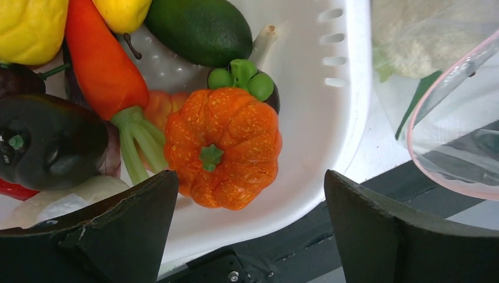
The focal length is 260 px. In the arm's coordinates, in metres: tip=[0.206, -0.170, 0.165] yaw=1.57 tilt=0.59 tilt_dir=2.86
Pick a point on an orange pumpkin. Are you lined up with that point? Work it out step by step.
Orange pumpkin: at (223, 148)
Going straight down, the gripper lands at: (248, 178)
Gap right in the picture ≈ -0.014 m
Gap up in the picture ≈ 0.018 m
Picture right, in the arm's axes = (cos(yaw), sin(yaw)) = (cos(1.57), sin(1.57)) = (0.001, 1.000)
Picture up, in the arm's axes = (-sin(yaw), cos(yaw)) = (-1.000, 0.001)
Move = gap right × picture right + gap up × picture up = -0.014 × (0.001, 1.000) + 0.018 × (-1.000, 0.001) = (-0.018, -0.014) m
Goal = tip + move = (0.206, -0.170) + (-0.018, -0.014) = (0.188, -0.184) m
Distance to move = √((-0.018)² + (-0.014)²) = 0.023 m
Lined up (within 0.02 m)? 0.023 ≥ 0.02, so no
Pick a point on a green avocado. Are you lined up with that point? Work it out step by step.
Green avocado: at (200, 30)
Going straight down, the gripper lands at: (248, 178)
Gap right in the picture ≈ -0.023 m
Gap up in the picture ≈ 0.088 m
Picture right, in the arm's axes = (cos(yaw), sin(yaw)) = (cos(1.57), sin(1.57)) = (0.001, 1.000)
Picture up, in the arm's axes = (-sin(yaw), cos(yaw)) = (-1.000, 0.001)
Move = gap right × picture right + gap up × picture up = -0.023 × (0.001, 1.000) + 0.088 × (-1.000, 0.001) = (-0.088, -0.023) m
Goal = tip + move = (0.206, -0.170) + (-0.088, -0.023) = (0.118, -0.193) m
Distance to move = √((-0.088)² + (-0.023)²) = 0.091 m
Lined up (within 0.02 m)? 0.091 ≥ 0.02, so no
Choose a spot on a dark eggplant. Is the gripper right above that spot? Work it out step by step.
Dark eggplant: at (46, 142)
Going straight down, the gripper lands at: (248, 178)
Gap right in the picture ≈ -0.109 m
Gap up in the picture ≈ 0.023 m
Picture right, in the arm's axes = (cos(yaw), sin(yaw)) = (cos(1.57), sin(1.57)) = (0.001, 1.000)
Picture up, in the arm's axes = (-sin(yaw), cos(yaw)) = (-1.000, 0.001)
Move = gap right × picture right + gap up × picture up = -0.109 × (0.001, 1.000) + 0.023 × (-1.000, 0.001) = (-0.023, -0.109) m
Goal = tip + move = (0.206, -0.170) + (-0.023, -0.109) = (0.183, -0.279) m
Distance to move = √((-0.023)² + (-0.109)²) = 0.111 m
Lined up (within 0.02 m)? 0.111 ≥ 0.02, so no
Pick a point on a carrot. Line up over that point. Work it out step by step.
Carrot: at (102, 64)
Going straight down, the gripper lands at: (248, 178)
Gap right in the picture ≈ -0.088 m
Gap up in the picture ≈ 0.063 m
Picture right, in the arm's axes = (cos(yaw), sin(yaw)) = (cos(1.57), sin(1.57)) = (0.001, 1.000)
Picture up, in the arm's axes = (-sin(yaw), cos(yaw)) = (-1.000, 0.001)
Move = gap right × picture right + gap up × picture up = -0.088 × (0.001, 1.000) + 0.063 × (-1.000, 0.001) = (-0.063, -0.088) m
Goal = tip + move = (0.206, -0.170) + (-0.063, -0.088) = (0.143, -0.258) m
Distance to move = √((-0.063)² + (-0.088)²) = 0.108 m
Lined up already (within 0.02 m)? 0.108 ≥ 0.02, so no
